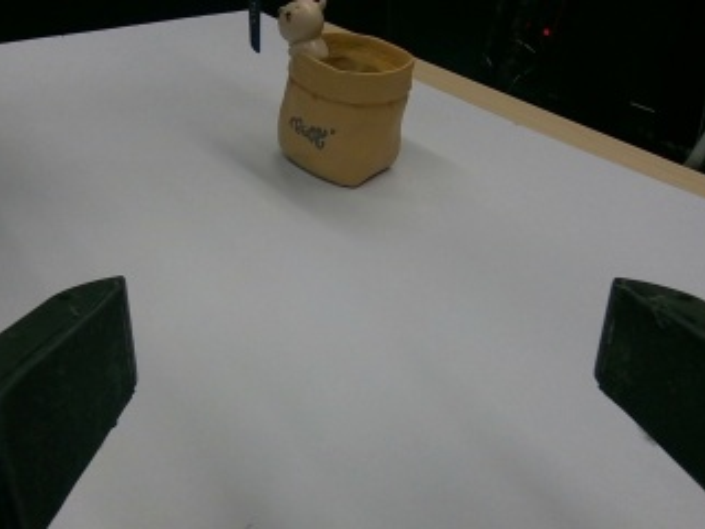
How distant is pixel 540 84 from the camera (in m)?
1.89

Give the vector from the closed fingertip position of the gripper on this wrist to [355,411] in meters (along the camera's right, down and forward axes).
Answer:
(-0.001, 0.053, 0.082)

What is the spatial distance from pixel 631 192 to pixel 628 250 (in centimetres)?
7.2

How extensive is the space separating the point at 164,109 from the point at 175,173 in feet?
0.34

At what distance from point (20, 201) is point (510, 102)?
0.45m

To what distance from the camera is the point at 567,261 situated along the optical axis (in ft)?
0.93

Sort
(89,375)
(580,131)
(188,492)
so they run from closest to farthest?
(89,375) → (188,492) → (580,131)

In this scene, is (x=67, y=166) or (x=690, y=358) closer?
(x=690, y=358)

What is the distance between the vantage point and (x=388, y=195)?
31.7 centimetres

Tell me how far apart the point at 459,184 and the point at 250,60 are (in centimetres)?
27.7

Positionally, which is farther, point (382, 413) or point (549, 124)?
point (549, 124)

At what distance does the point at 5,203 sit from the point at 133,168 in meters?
0.08

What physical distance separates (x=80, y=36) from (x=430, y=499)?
22.22 inches

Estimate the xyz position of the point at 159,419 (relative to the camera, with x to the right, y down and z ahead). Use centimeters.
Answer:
(-7.5, 6.1, 18.2)

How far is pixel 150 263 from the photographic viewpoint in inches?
9.74

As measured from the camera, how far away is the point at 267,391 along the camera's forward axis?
0.20 m

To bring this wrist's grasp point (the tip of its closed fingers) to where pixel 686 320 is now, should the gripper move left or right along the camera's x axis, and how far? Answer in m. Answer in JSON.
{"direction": "right", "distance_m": 0.048}

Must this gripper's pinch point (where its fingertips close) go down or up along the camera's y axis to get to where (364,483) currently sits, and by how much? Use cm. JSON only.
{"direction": "down", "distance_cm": 7.3}

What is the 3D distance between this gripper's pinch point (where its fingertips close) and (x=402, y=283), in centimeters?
14.4

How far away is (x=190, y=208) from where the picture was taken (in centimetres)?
28.6

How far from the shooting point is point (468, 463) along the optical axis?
18.3 centimetres

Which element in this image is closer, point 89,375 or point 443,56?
point 89,375

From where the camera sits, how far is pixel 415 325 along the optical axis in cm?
23.3

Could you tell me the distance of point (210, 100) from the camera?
40.3 centimetres

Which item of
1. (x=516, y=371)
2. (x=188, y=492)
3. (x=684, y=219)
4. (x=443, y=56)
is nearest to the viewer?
(x=188, y=492)

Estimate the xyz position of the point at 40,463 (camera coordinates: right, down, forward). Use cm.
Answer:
(-4.1, 2.6, 5.9)

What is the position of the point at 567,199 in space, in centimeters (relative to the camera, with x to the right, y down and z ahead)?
(14.5, -4.4, 33.3)
